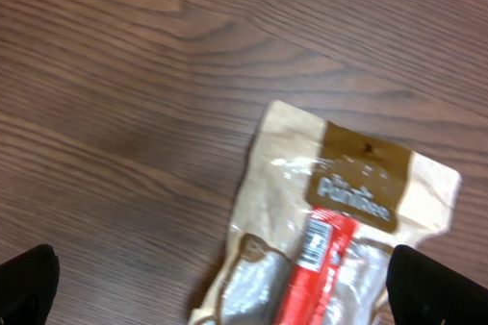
Physically, the barcode is about 32 mm in length.
The width of the barcode is 16 mm.
The barcode appears at a camera distance of 209 mm.
The straight-line distance between the barcode at pixel (319, 229) and the packet at pixel (345, 196) is 29 mm.
